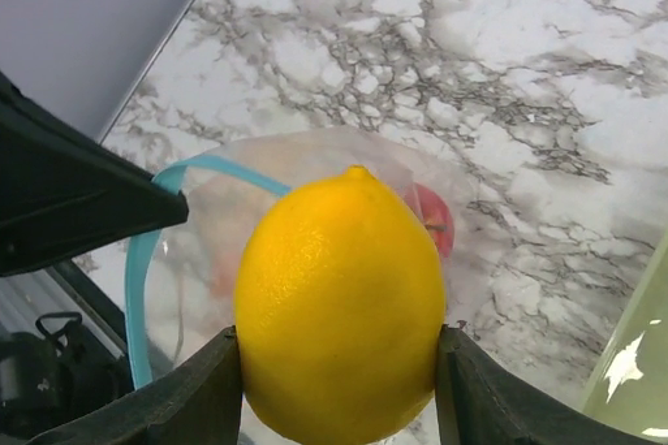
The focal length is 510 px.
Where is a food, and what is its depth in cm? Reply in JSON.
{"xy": [341, 303], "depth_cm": 12.4}
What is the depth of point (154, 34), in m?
0.686
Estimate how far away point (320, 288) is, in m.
0.124
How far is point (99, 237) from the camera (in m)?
0.228
